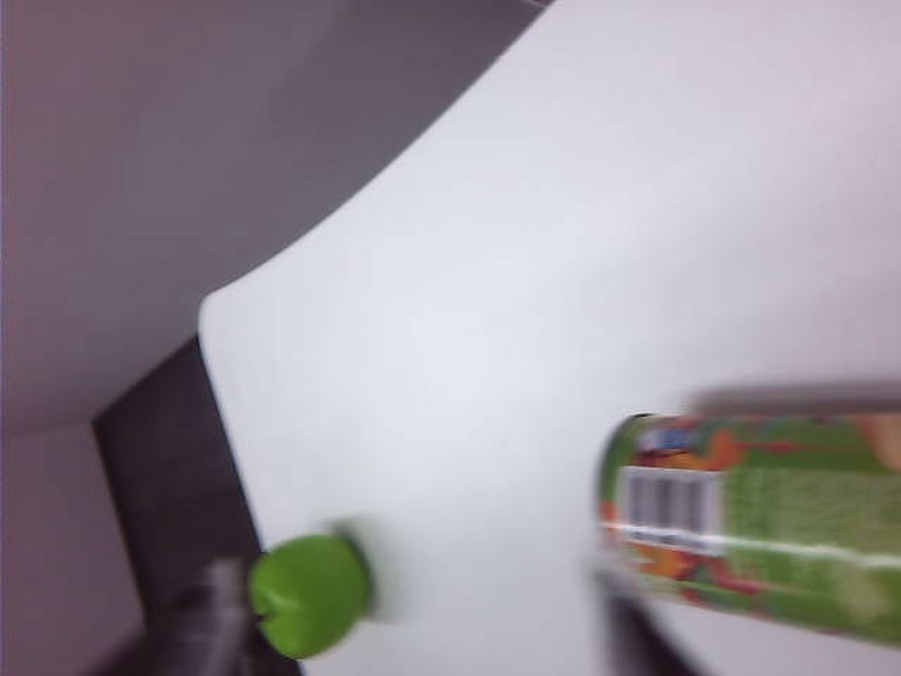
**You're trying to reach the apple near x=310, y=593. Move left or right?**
left

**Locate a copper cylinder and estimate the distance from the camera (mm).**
no copper cylinder in this image

